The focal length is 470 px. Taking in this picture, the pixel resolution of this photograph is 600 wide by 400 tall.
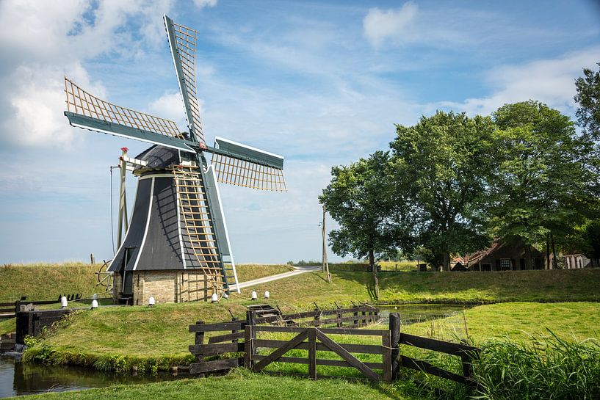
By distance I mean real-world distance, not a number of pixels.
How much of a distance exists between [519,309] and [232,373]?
17.3 m

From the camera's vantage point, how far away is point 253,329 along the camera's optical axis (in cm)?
1149

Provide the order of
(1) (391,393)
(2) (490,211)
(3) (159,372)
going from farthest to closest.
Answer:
(2) (490,211), (3) (159,372), (1) (391,393)

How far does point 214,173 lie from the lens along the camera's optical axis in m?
25.4

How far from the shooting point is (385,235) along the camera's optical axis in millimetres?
43438

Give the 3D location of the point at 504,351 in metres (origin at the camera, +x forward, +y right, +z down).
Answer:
(7.58, 3.27, 2.43)

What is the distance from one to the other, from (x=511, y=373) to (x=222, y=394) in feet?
17.0

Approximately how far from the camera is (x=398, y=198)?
139ft

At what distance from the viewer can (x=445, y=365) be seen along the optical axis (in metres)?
8.73

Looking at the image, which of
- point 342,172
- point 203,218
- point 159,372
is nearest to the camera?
point 159,372

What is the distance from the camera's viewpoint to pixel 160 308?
19484 millimetres

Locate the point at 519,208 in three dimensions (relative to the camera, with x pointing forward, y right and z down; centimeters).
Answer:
(3553, 1651, 66)

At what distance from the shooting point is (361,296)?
122 ft

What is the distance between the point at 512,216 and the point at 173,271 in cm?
2535

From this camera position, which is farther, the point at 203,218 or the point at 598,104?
the point at 598,104

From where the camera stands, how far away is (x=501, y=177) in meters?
37.4

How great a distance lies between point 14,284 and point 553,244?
133 ft

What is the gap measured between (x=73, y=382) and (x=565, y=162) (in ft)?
118

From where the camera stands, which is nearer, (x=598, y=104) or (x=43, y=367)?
(x=43, y=367)

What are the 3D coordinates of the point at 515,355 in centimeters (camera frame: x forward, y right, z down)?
(739, 337, 244)

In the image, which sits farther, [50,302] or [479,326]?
[50,302]

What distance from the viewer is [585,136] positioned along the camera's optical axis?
3475 cm

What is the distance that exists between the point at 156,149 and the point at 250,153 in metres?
5.09
